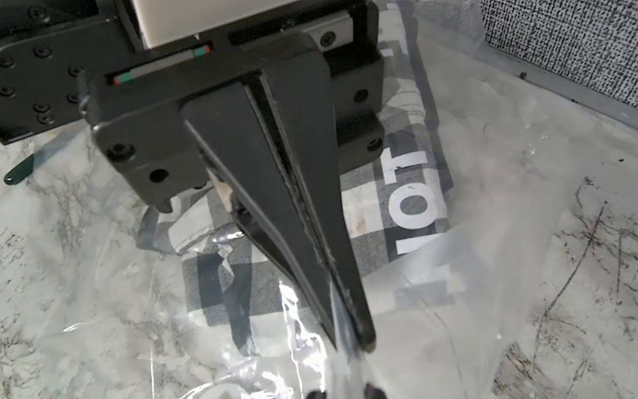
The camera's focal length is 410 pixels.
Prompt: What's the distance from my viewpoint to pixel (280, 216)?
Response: 4.5 inches.

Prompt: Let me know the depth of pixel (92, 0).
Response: 6.9 inches.

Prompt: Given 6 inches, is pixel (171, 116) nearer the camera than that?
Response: Yes.

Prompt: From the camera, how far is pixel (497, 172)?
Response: 13.9 inches.

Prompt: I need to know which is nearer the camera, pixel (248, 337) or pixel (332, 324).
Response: Pixel (332, 324).

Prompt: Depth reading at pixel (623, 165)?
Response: 12.9 inches.

